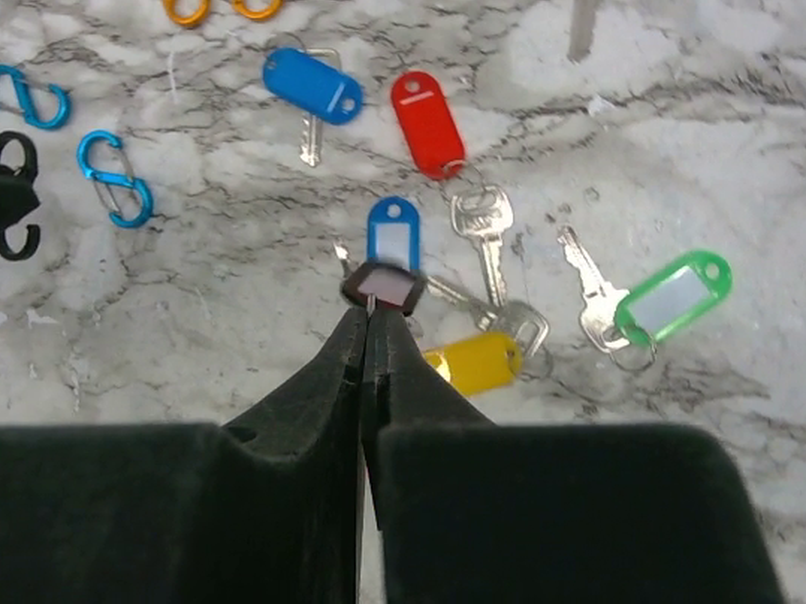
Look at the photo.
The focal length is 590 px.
Teleop here, how wide is the green tag near [693, 283] so I can set the jaws? Give it in cm.

About 2.2 cm.

How big is the red tag near [420, 106] along its longest side? Give it in cm.

About 4.9 cm.

From the image, estimate how long the green tag near [693, 283] really is. Give it in cm.

About 4.9 cm.

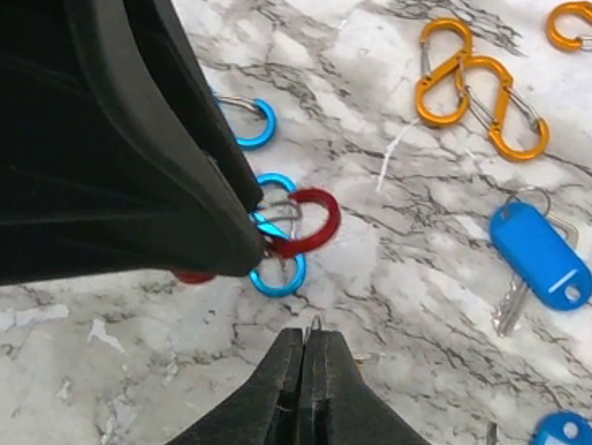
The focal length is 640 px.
Teleop here, how wide is the blue-tagged key near [523, 235] so I can set the jaws? Give it in cm.

About 2.3 cm.

How big is the blue-tagged key near [523, 235] along its longest side? Give it in cm.

About 4.7 cm.

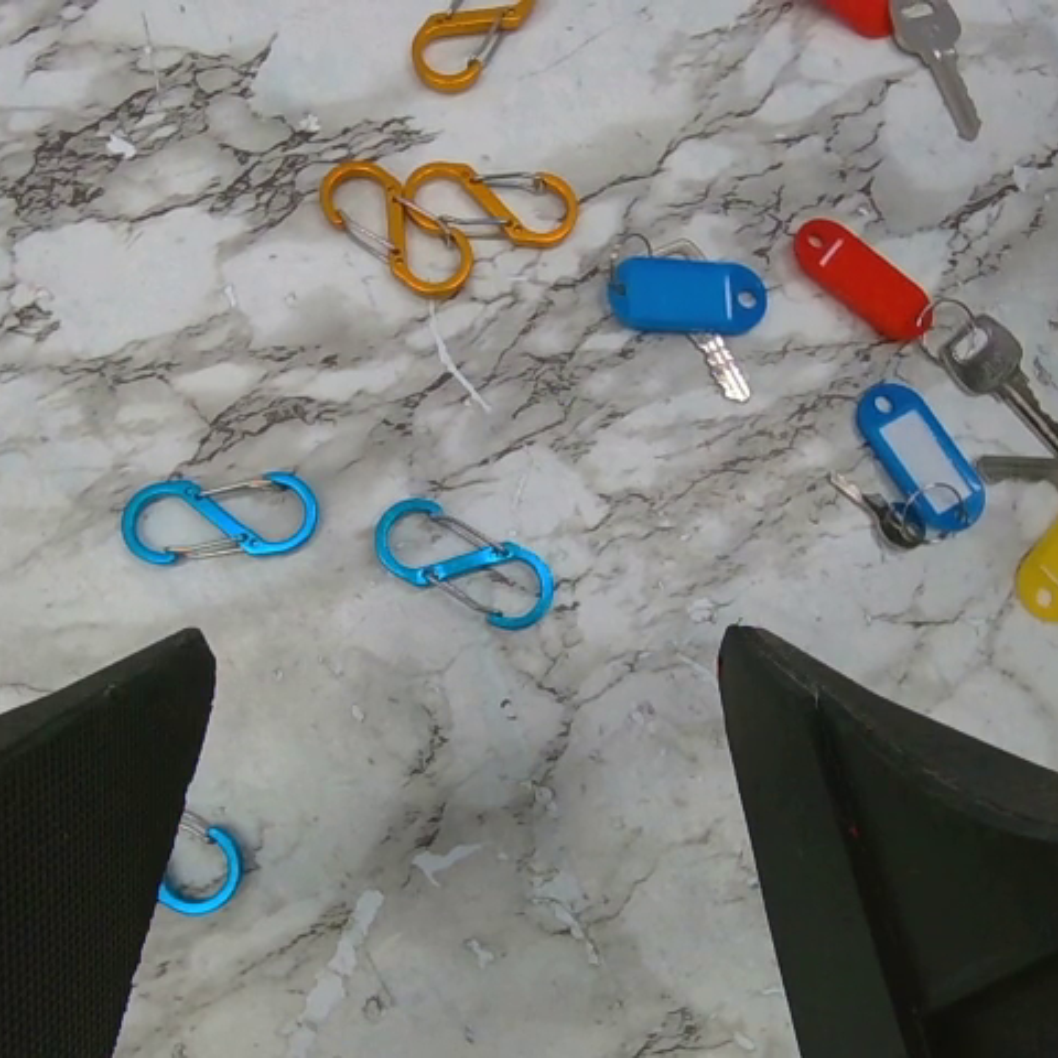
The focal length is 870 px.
Teleop here, how wide is the solid blue tag near [679, 296] so I can set the jaws? Give it in cm.

About 2.2 cm.

How big is the solid blue tag near [679, 296] along its longest side? Give it in cm.

About 4.8 cm.

